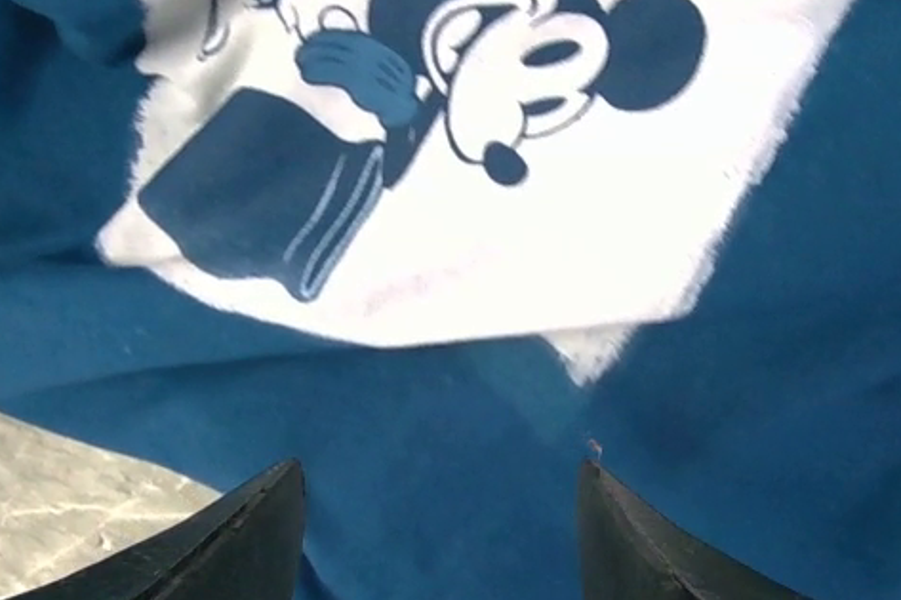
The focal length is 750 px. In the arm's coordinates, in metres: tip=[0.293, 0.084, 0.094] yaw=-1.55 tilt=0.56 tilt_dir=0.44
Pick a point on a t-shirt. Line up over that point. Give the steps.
T-shirt: pixel (440, 220)
Where the gripper would land: (508, 363)
Gap right in the image: about -0.015 m
Gap up in the image: about 0.042 m
Image right, in the arm's axes = (cos(yaw), sin(yaw)) = (cos(-1.55), sin(-1.55)) = (0.021, -1.000)
Image up, in the arm's axes = (-sin(yaw), cos(yaw)) = (1.000, 0.021)
Move = gap right * image right + gap up * image up = -0.015 * (0.021, -1.000) + 0.042 * (1.000, 0.021) = (0.042, 0.016) m
Goal = tip + move = (0.293, 0.084) + (0.042, 0.016) = (0.335, 0.100) m
Length of the move = sqrt(0.042^2 + 0.016^2) = 0.045 m
Lined up before moving (within 0.02 m)? 0.045 >= 0.02, so no
